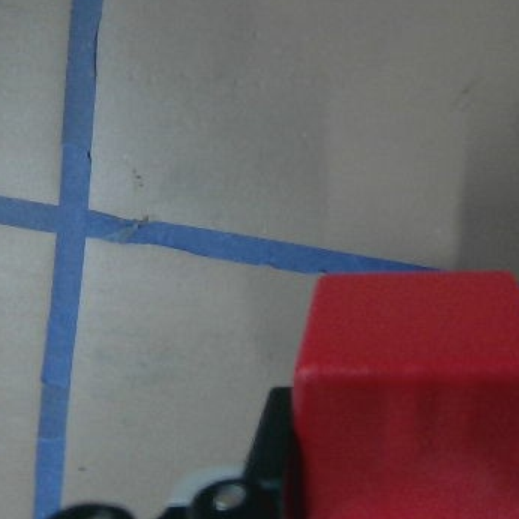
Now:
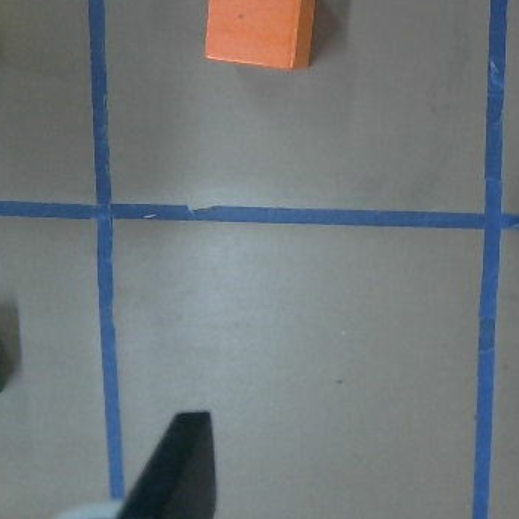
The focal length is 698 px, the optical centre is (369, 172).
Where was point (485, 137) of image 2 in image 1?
[65, 67]
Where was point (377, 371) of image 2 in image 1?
out of view
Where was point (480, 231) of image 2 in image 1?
[49, 236]
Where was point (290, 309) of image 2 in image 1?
out of view
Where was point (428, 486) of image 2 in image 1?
out of view
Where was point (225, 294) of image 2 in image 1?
out of view
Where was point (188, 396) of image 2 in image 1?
out of view
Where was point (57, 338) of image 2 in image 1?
out of view
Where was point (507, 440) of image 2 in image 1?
out of view
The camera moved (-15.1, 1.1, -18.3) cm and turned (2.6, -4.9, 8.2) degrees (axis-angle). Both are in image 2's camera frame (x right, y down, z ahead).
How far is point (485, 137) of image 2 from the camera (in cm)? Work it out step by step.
In image 1: (65, 67)
Lens distortion: small
Without the rotation = (65, 67) rotated by (-2.6, 4.9, -8.2) degrees = (126, 141)
Shift in x = 126 − 485 = -359 px
Pixels from centre = 126 − 369 = -243 px
Depth = (focal length × move right − pixels from centre × move ahead) ÷ shift = (698 × (-15.1) − (-243) × (-18.3)) ÷ (-359) = (-10539.8 − 4446.9) ÷ (-359) = -14986.7 ÷ (-359) = 41.7 cm
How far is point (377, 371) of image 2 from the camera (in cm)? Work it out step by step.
In image 1: out of view, so can't triangulate
Depth by eye ≈ 44.7 cm
